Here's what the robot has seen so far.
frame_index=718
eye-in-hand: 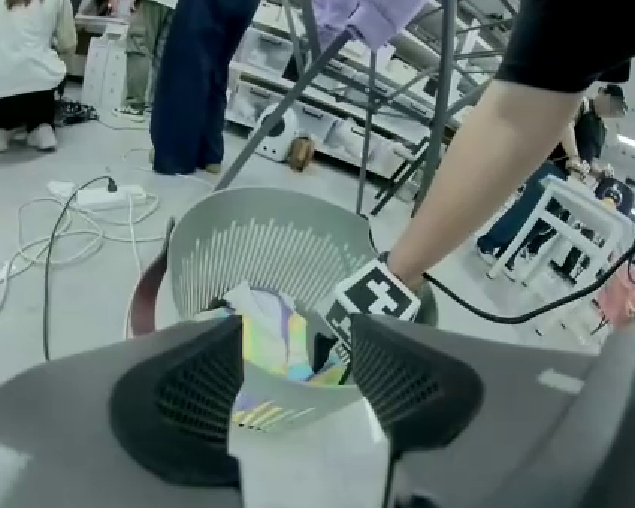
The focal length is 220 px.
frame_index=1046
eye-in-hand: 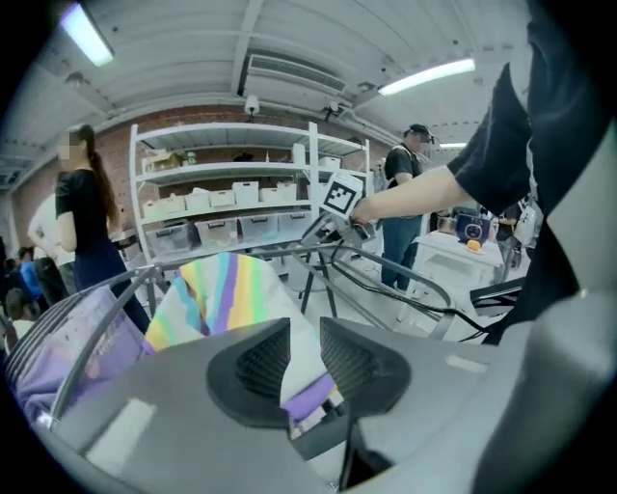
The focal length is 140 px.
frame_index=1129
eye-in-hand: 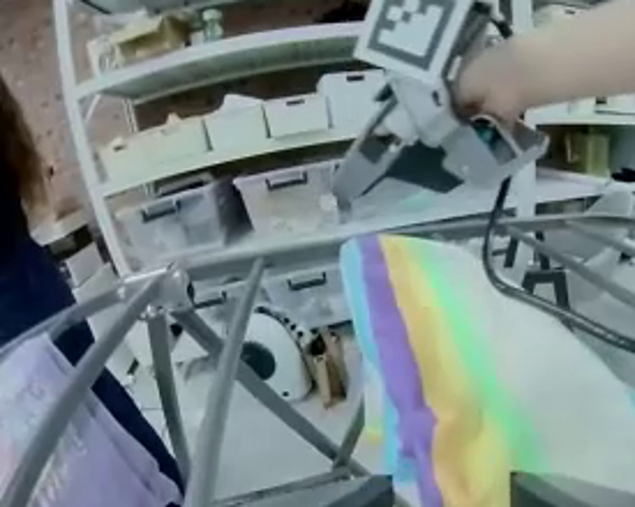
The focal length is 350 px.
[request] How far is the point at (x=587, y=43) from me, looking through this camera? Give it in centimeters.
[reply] 16.8cm
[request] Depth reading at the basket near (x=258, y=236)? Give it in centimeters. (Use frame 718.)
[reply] 40.9cm
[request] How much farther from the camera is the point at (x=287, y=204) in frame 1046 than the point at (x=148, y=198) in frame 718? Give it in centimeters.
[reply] 102.7cm
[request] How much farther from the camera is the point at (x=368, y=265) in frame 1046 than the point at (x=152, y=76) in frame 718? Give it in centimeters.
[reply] 124.5cm
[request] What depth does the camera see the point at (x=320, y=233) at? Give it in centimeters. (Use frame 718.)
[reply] 44.1cm
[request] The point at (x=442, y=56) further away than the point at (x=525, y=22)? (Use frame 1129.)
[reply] no
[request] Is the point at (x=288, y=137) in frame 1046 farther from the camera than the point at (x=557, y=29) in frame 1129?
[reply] yes
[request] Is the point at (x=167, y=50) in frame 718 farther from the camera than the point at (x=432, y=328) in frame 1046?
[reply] no
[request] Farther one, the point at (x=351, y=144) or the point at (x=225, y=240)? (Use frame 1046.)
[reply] the point at (x=351, y=144)
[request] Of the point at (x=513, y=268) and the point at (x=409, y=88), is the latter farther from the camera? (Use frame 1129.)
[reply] no
